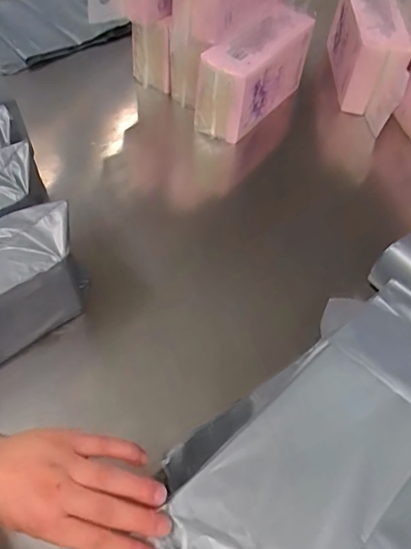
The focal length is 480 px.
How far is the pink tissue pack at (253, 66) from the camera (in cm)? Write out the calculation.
Opposite edges: (194, 126), (314, 19)
Actual span: about 28.2 cm
Span in pixels = sqrt((314 - 194)^2 + (126 - 19)^2) = 161 px
Depth = focal length * actual span / span in pixels = 480 * 28.2 / 161 = 84.1 cm
